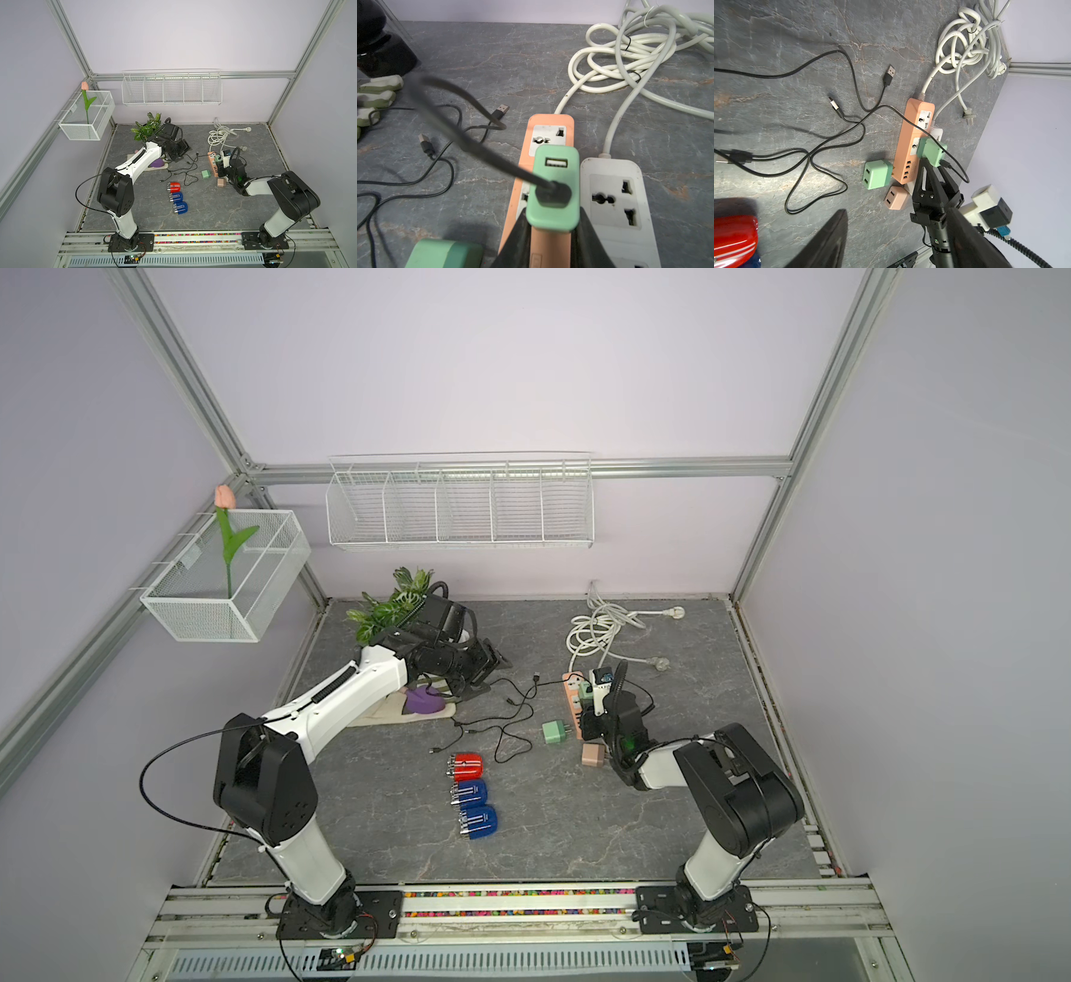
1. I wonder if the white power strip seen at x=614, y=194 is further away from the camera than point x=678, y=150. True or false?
false
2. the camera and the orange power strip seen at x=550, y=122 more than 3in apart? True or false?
true
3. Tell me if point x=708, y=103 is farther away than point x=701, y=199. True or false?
true
